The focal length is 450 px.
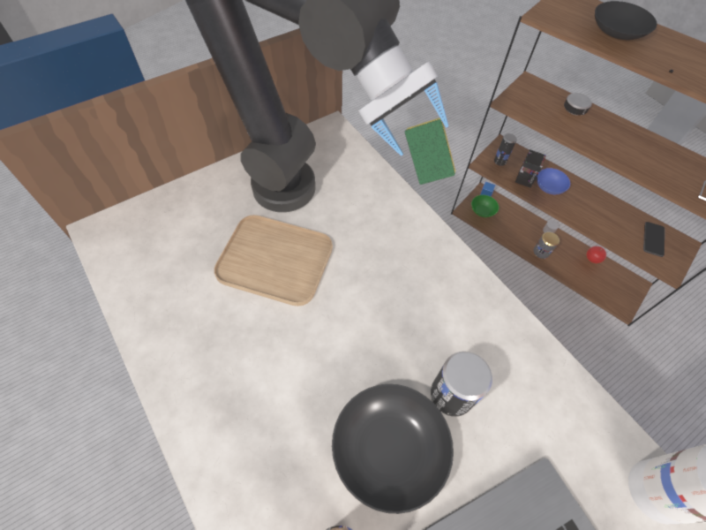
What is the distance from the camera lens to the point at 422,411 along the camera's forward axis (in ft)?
2.352

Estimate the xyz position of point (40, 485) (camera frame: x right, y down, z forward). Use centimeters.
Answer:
(-103.5, 72.8, 147.9)

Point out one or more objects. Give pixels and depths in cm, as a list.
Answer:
- tray [274,260]: 88.1 cm
- bowl [392,449]: 70.3 cm
- sponge [430,151]: 68.1 cm
- can [461,383]: 65.4 cm

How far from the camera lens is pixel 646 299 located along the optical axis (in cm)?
192.4

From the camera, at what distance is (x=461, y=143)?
2.389m

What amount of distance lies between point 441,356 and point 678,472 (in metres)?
0.356

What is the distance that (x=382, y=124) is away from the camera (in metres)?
0.686

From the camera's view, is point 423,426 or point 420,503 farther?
point 423,426

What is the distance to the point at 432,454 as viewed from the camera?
0.691 metres

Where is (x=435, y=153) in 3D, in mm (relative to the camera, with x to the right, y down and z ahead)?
(126, -170, 680)

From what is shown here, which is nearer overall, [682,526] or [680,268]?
[682,526]

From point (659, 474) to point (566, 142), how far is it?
45.68 inches

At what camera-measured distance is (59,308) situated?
1.813 meters

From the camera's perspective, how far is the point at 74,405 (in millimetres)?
1617

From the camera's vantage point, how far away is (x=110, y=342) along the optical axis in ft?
5.727

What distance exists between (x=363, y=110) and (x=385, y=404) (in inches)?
18.30

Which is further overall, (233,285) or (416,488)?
(233,285)

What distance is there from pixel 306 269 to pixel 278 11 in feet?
1.438
